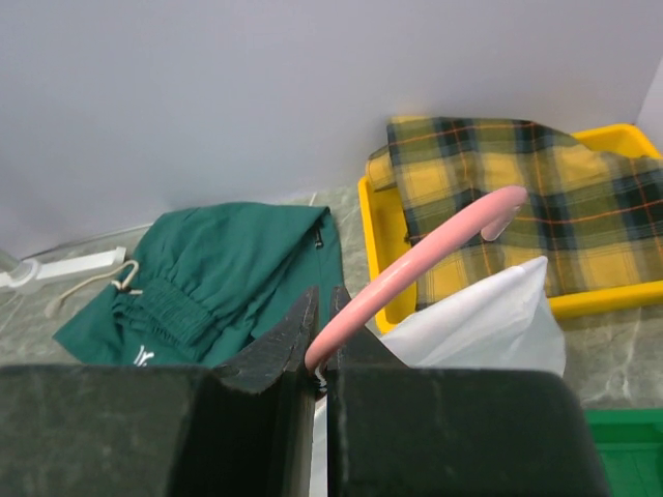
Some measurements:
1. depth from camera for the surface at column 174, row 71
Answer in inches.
20.0 inches
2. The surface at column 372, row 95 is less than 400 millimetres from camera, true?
nope
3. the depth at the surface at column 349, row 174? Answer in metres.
0.657 metres
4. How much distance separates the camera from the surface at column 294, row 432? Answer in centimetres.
6.3 centimetres
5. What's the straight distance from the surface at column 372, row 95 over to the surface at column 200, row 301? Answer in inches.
14.0 inches
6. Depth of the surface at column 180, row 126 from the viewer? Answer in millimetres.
571 millimetres
